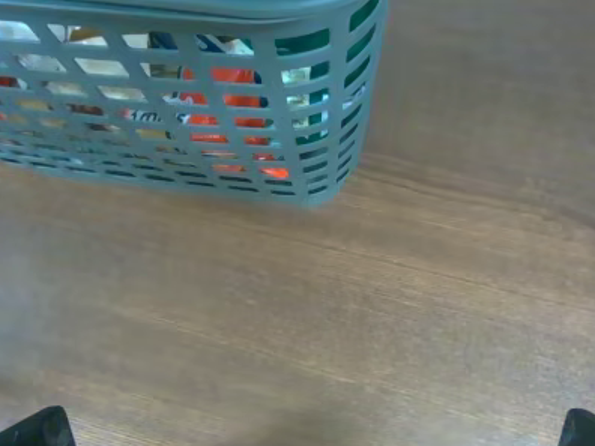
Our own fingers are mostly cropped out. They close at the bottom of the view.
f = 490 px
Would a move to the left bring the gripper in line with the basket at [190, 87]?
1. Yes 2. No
1

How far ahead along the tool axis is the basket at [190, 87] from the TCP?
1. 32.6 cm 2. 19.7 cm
2

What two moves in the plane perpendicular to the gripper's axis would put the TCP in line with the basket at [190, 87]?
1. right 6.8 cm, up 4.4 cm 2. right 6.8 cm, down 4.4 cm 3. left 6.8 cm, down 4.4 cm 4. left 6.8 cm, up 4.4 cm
4

